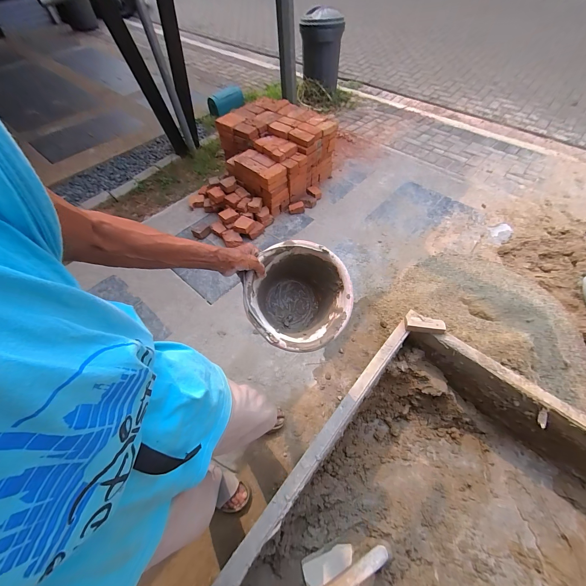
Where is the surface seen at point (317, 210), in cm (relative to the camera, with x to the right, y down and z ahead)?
(16.3, -54.8, 176.8)

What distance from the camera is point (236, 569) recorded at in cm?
62.5

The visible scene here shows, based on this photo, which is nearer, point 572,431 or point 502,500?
point 572,431

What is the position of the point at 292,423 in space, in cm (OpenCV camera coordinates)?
(-0.3, 53.3, 109.2)

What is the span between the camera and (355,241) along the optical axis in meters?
1.615

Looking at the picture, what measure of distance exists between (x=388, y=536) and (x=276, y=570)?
360mm

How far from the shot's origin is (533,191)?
1765 mm

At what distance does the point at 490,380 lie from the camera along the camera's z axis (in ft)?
2.958

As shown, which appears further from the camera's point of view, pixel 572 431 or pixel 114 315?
pixel 572 431

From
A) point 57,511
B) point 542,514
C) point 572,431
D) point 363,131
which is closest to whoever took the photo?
point 57,511

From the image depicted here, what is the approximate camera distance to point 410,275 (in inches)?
56.75

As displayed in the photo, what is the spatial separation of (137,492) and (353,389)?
68.0 cm

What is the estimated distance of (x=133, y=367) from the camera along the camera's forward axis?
23.9 centimetres

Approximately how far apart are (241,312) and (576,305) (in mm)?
1512

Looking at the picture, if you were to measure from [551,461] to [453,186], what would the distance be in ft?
5.264

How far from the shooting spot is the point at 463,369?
952 millimetres

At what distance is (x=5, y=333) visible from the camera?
15.3cm

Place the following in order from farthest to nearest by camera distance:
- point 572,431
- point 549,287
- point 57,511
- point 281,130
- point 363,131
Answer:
point 363,131 → point 281,130 → point 549,287 → point 572,431 → point 57,511

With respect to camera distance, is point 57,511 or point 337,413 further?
point 337,413

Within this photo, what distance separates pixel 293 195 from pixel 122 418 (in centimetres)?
170.8

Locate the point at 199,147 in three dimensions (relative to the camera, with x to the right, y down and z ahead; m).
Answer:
(-0.757, -1.180, 2.164)

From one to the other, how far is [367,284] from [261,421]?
3.375 feet

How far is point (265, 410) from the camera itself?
613 mm
